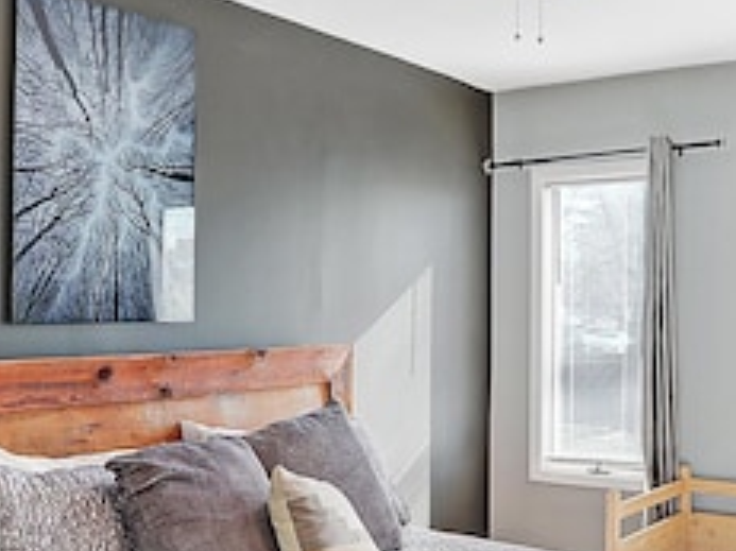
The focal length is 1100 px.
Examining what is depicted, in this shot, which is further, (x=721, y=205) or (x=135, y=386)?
(x=721, y=205)

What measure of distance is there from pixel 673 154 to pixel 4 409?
3.31m

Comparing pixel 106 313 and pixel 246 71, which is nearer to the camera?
pixel 106 313

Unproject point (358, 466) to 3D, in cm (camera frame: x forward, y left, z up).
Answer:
(333, 3, -59)

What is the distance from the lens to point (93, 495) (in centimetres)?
274

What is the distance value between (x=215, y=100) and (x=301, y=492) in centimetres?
163

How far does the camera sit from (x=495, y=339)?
18.3ft

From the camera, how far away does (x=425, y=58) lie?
4.87 metres

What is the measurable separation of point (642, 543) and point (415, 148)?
77.5 inches

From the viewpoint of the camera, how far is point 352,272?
4.58 m

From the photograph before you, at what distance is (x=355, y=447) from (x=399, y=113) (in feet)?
6.52

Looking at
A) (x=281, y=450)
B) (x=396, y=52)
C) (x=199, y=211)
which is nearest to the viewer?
(x=281, y=450)

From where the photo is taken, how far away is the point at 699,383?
5016 mm

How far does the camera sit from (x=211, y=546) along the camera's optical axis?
8.73 feet

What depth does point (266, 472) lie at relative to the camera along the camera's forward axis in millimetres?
3043

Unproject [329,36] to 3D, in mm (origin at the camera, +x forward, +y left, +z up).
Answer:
(4474, 163, 958)

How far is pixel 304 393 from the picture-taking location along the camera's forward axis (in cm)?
411

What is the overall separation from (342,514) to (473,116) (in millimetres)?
2991

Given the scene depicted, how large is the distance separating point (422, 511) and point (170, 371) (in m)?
1.86

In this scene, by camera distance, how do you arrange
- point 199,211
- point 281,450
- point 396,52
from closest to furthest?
point 281,450
point 199,211
point 396,52

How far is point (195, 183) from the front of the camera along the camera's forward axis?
3.81 metres

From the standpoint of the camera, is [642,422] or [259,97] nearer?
[259,97]

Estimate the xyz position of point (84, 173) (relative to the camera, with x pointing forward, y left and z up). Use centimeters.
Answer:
(336, 88, 31)
